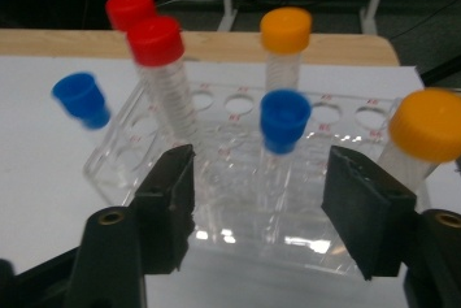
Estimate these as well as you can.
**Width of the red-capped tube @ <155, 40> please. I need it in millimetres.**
My estimate is 19 mm.

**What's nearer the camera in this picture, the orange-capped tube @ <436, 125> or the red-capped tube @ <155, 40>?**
Should be the orange-capped tube.

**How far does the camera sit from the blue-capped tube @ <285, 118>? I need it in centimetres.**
It's 9.0 cm away.

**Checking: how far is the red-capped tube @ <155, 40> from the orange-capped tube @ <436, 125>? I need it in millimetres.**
It's about 94 mm.

